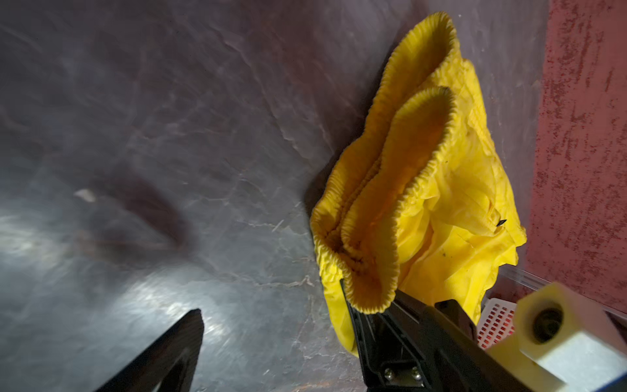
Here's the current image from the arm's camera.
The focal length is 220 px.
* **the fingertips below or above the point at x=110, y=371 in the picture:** above
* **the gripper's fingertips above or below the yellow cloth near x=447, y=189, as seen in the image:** below
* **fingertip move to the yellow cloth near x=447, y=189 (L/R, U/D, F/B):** 11 cm right / 1 cm up / 10 cm forward
